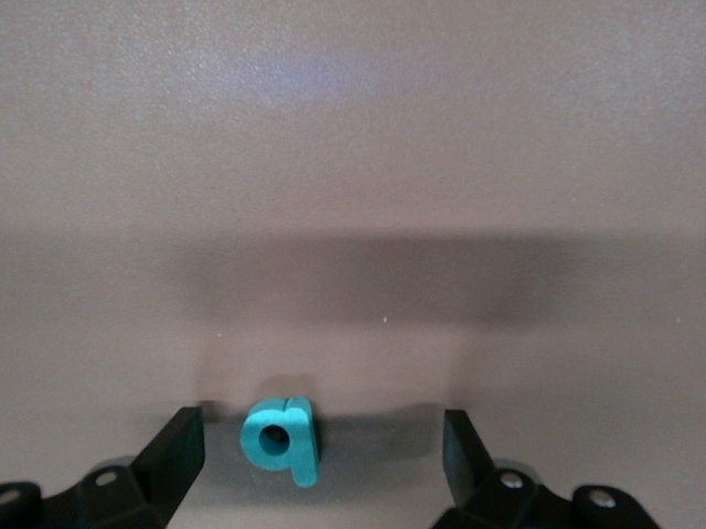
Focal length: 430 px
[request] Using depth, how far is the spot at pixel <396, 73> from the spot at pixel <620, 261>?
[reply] roughly 3.7 inches
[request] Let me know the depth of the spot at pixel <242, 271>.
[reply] roughly 5.5 inches
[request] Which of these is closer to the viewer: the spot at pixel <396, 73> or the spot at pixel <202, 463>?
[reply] the spot at pixel <396, 73>
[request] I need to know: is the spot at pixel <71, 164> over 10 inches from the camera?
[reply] no
